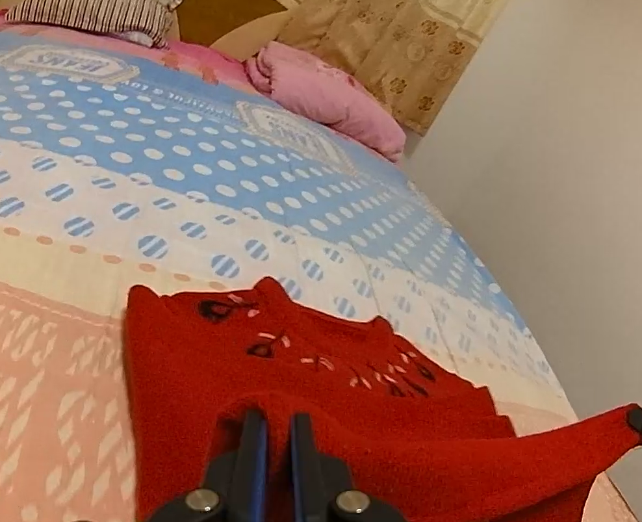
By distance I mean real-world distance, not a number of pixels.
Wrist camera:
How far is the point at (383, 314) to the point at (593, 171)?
It comes to 1.574 metres.
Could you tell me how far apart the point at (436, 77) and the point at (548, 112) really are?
My estimate is 0.607 metres.
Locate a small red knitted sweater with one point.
(341, 353)
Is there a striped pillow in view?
yes
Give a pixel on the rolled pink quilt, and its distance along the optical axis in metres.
(328, 93), 1.217 metres
